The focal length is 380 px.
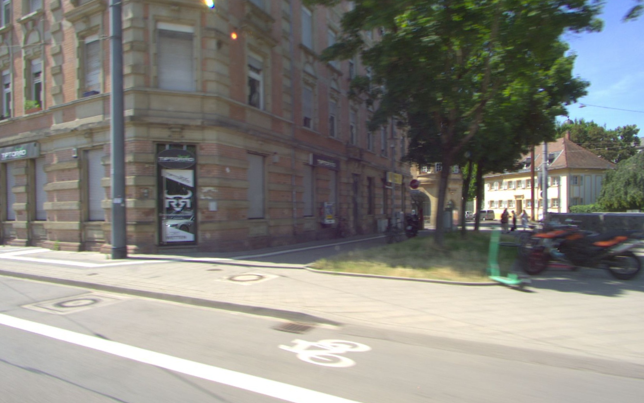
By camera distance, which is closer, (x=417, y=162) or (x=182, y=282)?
(x=182, y=282)

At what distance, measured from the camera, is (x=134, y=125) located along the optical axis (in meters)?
11.7

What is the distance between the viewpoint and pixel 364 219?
23605 mm

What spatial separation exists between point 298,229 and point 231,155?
526cm

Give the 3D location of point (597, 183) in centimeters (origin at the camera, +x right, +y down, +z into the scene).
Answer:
(4165, -258, 5719)

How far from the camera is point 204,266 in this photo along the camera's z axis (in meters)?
9.41

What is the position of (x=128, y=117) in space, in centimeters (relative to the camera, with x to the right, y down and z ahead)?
(-581, -240, 1151)

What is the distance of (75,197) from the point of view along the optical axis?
43.2 feet

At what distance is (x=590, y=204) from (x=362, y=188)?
50.7 meters

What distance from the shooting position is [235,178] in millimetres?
13141

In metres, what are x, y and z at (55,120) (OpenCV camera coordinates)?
(-9.54, -2.77, 13.74)

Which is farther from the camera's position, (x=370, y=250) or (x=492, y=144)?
(x=492, y=144)

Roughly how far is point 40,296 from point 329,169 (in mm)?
14438

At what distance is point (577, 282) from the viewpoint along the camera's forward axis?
303 inches

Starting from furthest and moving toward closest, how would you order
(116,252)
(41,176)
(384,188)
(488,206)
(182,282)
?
1. (488,206)
2. (384,188)
3. (41,176)
4. (116,252)
5. (182,282)

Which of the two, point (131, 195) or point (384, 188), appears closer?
point (131, 195)

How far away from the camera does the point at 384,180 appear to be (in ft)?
90.2

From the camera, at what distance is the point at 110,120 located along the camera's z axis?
39.1 feet

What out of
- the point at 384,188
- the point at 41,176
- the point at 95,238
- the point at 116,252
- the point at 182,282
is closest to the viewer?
the point at 182,282

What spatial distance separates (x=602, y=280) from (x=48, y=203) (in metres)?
17.2

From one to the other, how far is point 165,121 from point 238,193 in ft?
10.4

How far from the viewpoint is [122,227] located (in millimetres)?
10739

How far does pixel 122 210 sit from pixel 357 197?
14.6 metres
